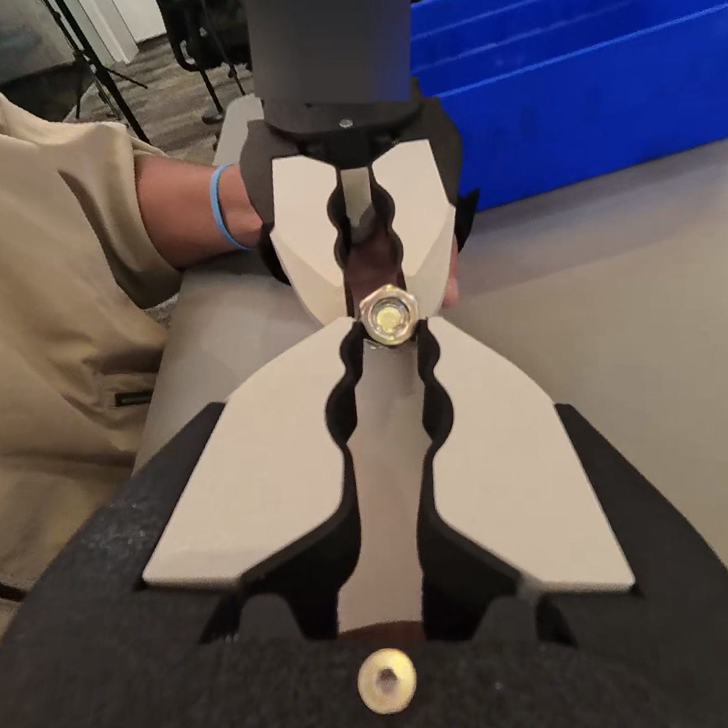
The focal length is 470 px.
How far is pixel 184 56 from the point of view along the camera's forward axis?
2.108 meters

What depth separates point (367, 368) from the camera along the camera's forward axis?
0.301 m

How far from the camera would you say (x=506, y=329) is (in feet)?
0.953

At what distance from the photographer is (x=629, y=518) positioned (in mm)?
69

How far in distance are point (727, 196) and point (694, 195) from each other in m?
0.020

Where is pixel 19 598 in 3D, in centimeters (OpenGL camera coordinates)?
(-18.6, -12.8, -27.0)

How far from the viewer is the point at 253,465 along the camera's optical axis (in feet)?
0.268

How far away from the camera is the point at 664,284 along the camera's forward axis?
27.8 centimetres

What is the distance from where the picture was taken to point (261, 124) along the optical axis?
0.215 metres

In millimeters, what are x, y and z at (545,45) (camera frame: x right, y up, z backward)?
(186, 320, -452)

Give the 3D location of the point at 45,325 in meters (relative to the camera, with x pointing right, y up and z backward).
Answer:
(-0.198, 0.025, -0.309)

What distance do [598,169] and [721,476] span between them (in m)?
0.257

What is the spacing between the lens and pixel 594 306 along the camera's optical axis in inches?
11.11

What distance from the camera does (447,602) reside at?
202mm
